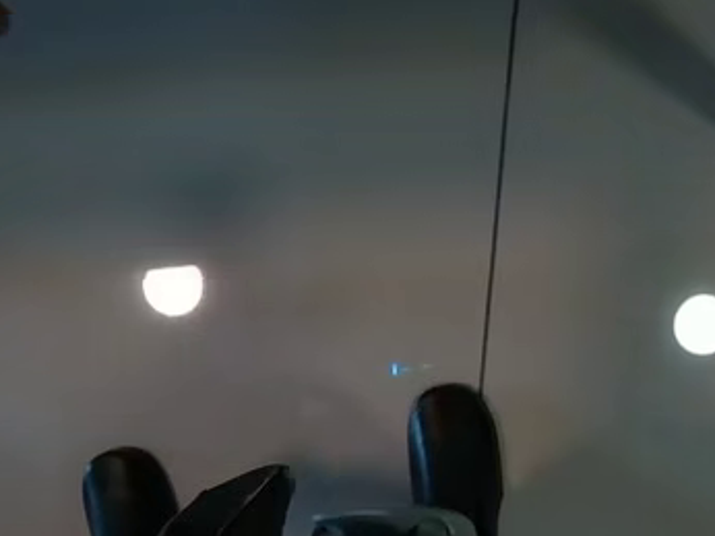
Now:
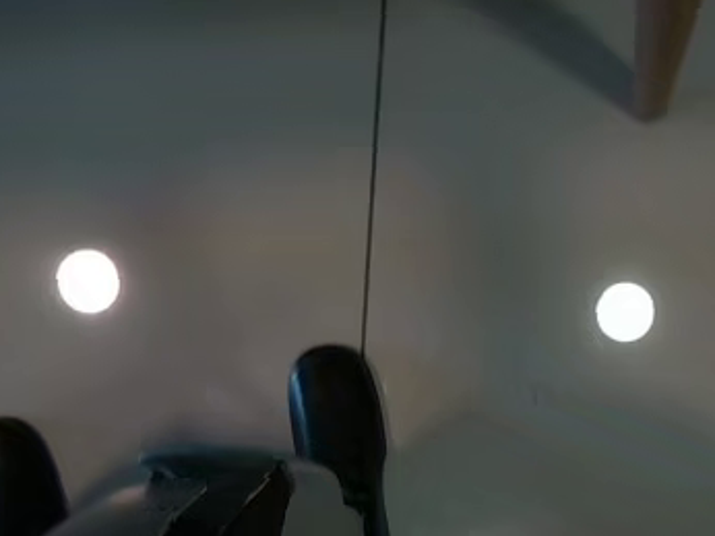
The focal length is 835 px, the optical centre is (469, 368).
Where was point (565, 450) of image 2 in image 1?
[685, 496]
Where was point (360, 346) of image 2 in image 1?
[479, 385]
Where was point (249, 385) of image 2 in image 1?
[366, 421]
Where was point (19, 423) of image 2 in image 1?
[144, 454]
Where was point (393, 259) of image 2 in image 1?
[515, 298]
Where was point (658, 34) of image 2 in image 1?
out of view
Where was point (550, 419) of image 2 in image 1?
[671, 464]
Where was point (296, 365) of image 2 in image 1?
[416, 404]
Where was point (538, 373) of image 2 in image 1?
[660, 417]
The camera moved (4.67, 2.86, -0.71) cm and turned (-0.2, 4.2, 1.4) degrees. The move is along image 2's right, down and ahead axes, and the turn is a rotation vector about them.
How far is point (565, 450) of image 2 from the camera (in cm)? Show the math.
Match in image 1: (685, 496)
Lens distortion: small
Without the rotation = (685, 496) rotated by (0.2, -4.2, -1.4) degrees = (624, 486)
Shift in x = 624 − 565 = 59 px
Pixels from centre = 624 − 469 = 155 px
Depth = (focal length × move right − pixels from centre × move ahead) / shift = (835 × 4.67 − 155 × (-0.71)) / 59 = (3899.45 − (-110.05)) / 59 = 4009.5 / 59 = 68.0 cm
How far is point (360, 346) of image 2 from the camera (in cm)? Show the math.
Match in image 1: (479, 385)
Lens distortion: small
Without the rotation = (479, 385) rotated by (0.2, -4.2, -1.4) degrees = (418, 383)
Shift in x = 418 − 360 = 58 px
Pixels from centre = 418 − 469 = -51 px
Depth = (focal length × move right − pixels from centre × move ahead) / shift = (835 × 4.67 − (-51) × (-0.71)) / 58 = (3899.45 − 36.21) / 58 = 3863.24 / 58 = 66.6 cm
